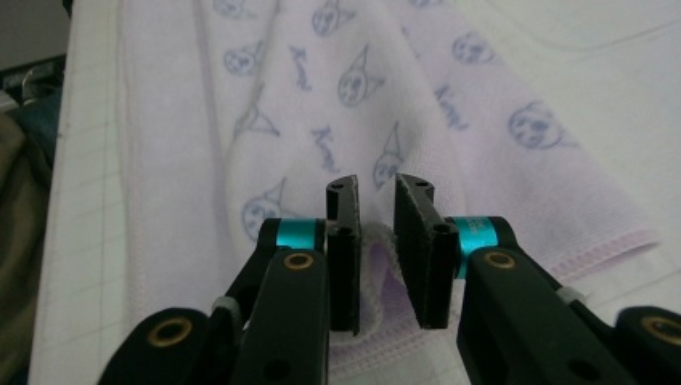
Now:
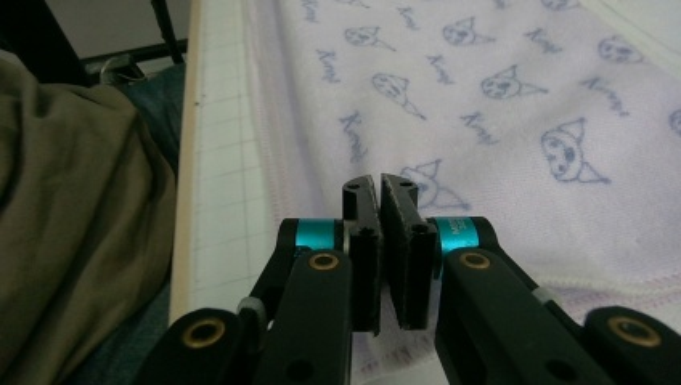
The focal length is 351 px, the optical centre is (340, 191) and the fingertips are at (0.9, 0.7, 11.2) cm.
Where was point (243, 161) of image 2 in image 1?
[105, 197]
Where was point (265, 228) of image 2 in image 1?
[124, 273]
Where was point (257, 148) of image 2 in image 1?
[120, 182]
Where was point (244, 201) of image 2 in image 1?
[103, 243]
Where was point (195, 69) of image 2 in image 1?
[60, 95]
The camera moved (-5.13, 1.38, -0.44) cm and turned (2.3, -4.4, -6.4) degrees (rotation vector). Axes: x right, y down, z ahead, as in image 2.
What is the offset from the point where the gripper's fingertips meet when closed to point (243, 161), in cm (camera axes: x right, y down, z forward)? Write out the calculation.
In image 1: (105, 197)
Lens distortion: small
With the camera's turn undone = (105, 197) rotated by (-2.3, 4.4, 6.4) degrees = (142, 187)
Disparity in x = 142 - 243 = -101 px
Pixels from centre = 142 - 340 = -198 px
Depth = (focal length · move right - pixels from centre · move ahead) / disparity = (351 · (-5.13) - (-198) · (-0.44)) / (-101) = (-1800.63 - 87.12) / (-101) = -1887.75 / (-101) = 18.7 cm
Right of the camera = (x - centre x) · depth / focal length = (243 - 340) · 18.7 / 351 = -5.2 cm
Down from the camera = (y - centre y) · depth / focal length = (161 - 191) · 18.7 / 351 = -1.6 cm
Offset = (right, down, depth) - fingertips = (-5.2, -1.6, 18.7) - (0.9, 0.7, 11.2) = (-6.1, -2.3, 7.5) cm
If I closed now, would that point be between the fingertips? no
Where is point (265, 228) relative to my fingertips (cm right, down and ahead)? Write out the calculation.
In image 1: (124, 273)
Lens distortion: small
With the camera's turn undone = (124, 273) rotated by (-2.3, 4.4, 6.4) degrees = (150, 262)
Disparity in x = 150 - 265 = -115 px
Pixels from centre = 150 - 340 = -190 px
Depth = (focal length · move right - pixels from centre · move ahead) / disparity = (351 · (-5.13) - (-190) · (-0.44)) / (-115) = (-1800.63 - 83.6) / (-115) = -1884.23 / (-115) = 16.4 cm
Right of the camera = (x - centre x) · depth / focal length = (265 - 340) · 16.4 / 351 = -3.5 cm
Down from the camera = (y - centre y) · depth / focal length = (228 - 191) · 16.4 / 351 = 1.7 cm
Offset = (right, down, depth) - fingertips = (-3.5, 1.7, 16.4) - (0.9, 0.7, 11.2) = (-4.4, 1.0, 5.2) cm
If I closed now, would that point be between the fingertips? no
